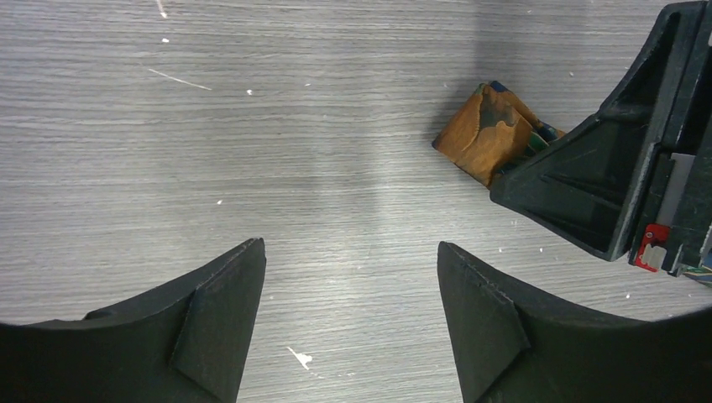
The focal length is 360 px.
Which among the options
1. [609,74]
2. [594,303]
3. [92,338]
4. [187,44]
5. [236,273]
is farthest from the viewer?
[594,303]

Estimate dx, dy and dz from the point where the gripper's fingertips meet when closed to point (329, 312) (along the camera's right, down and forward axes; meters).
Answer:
(-0.016, 0.060, 0.111)

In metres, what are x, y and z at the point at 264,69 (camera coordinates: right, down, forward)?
(-0.057, -0.084, 0.226)

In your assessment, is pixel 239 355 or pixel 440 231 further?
pixel 440 231

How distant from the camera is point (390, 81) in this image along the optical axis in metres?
0.24

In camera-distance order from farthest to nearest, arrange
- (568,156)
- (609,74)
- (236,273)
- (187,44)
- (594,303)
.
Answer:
(594,303)
(609,74)
(187,44)
(568,156)
(236,273)

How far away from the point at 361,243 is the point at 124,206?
154mm

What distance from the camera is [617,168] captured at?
0.521ft

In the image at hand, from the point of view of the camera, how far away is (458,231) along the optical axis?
0.27m

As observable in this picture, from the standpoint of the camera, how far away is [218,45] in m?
0.22

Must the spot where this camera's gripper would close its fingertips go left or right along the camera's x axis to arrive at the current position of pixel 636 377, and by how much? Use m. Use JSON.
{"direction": "right", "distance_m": 0.040}

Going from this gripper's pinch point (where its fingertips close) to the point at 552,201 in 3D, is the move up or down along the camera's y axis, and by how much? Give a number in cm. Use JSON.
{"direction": "up", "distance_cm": 1.9}

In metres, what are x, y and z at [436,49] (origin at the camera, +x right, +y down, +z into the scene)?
(0.053, -0.103, 0.240)

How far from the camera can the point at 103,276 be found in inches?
9.12

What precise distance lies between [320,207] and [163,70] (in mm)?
128

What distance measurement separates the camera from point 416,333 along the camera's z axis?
0.27 m

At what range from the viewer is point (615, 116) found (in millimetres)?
150

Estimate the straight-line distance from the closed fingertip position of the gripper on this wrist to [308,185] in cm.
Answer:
10.2

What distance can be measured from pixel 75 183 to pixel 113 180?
2.2 cm

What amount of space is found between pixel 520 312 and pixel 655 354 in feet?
0.10

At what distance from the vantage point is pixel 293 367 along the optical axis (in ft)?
0.86

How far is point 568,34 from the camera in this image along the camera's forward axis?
0.25m

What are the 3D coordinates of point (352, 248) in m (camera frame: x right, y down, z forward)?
(-0.003, 0.032, 0.255)

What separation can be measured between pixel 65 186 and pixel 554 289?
35.1 centimetres

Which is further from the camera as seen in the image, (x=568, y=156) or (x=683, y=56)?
(x=568, y=156)

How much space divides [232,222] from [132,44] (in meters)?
0.12

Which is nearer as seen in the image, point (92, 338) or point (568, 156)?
point (92, 338)
